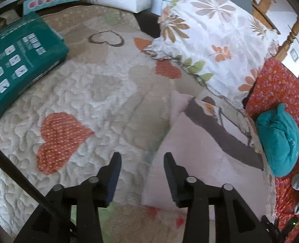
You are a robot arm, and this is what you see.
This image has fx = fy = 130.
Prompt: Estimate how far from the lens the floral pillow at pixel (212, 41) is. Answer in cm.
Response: About 30.8 cm.

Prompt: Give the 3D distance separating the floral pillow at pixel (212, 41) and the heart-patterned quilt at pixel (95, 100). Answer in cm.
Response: Best guess: 38.8 cm.

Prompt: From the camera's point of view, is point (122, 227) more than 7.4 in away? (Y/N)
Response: N.

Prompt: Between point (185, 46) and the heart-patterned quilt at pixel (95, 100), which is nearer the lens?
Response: That would be the heart-patterned quilt at pixel (95, 100).

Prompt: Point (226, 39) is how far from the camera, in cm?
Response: 28.9 cm from the camera.

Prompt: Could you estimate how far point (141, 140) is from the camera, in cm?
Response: 20.1 cm, roughly.

